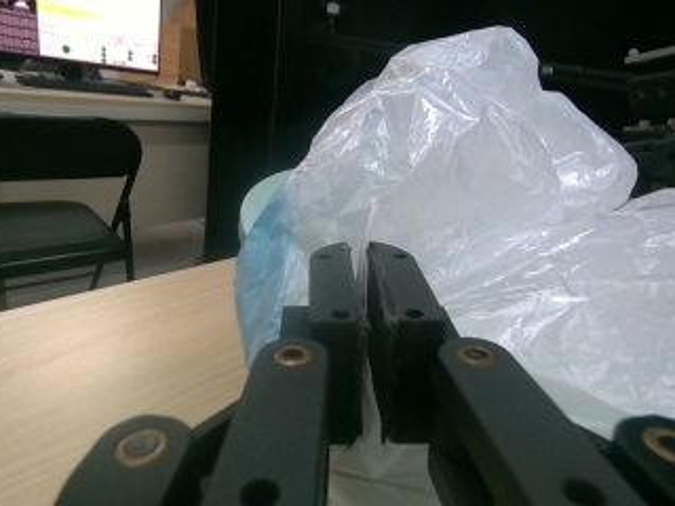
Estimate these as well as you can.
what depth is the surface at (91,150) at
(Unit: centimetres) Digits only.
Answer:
109.8
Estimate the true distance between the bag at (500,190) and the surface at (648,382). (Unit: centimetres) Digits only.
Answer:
7.7
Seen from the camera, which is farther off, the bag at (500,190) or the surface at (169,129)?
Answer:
surface at (169,129)
